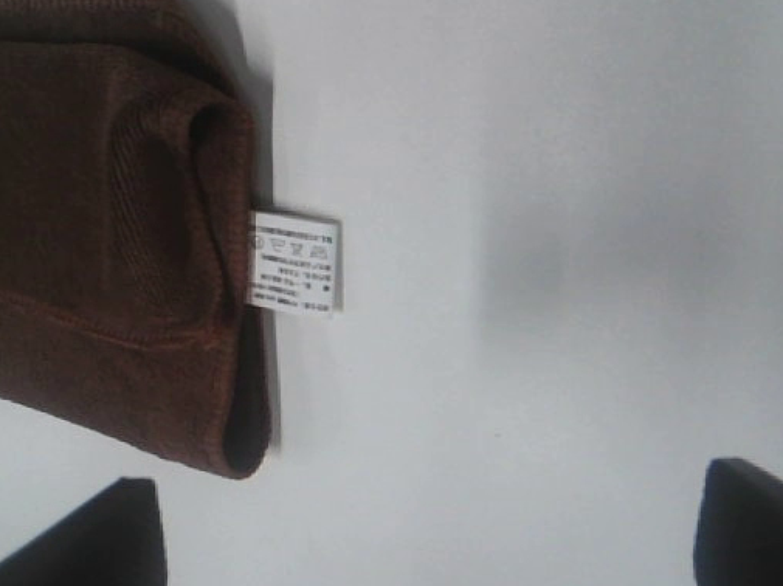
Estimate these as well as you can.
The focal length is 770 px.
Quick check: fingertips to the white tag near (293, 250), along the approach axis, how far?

0.094 meters

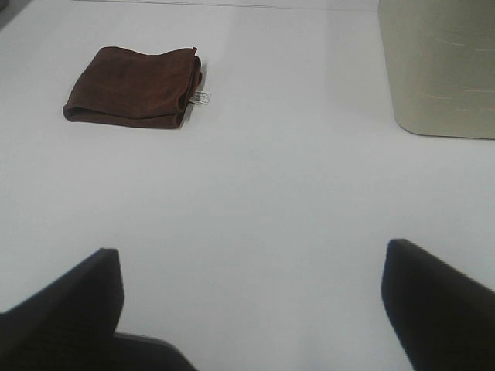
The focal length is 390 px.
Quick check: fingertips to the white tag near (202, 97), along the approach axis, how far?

0.440 meters

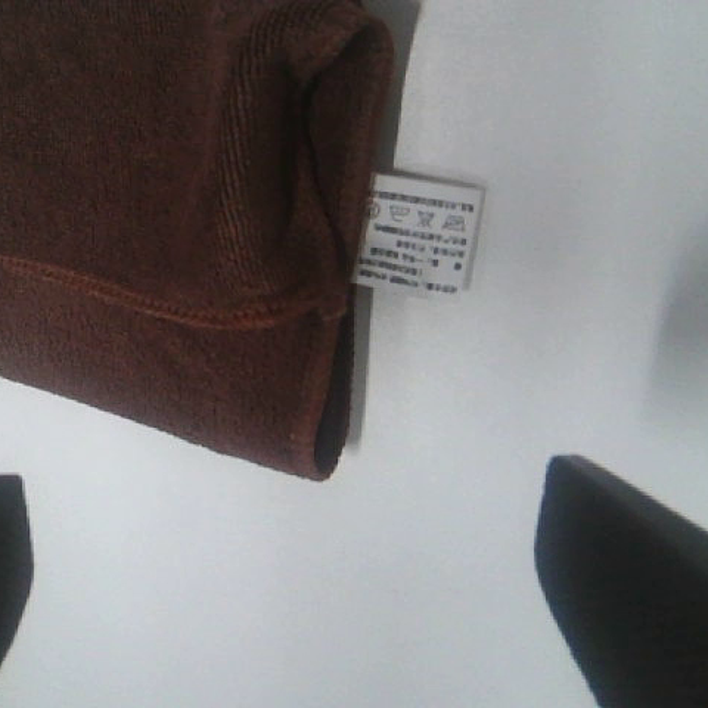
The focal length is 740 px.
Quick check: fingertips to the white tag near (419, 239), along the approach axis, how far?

0.061 meters

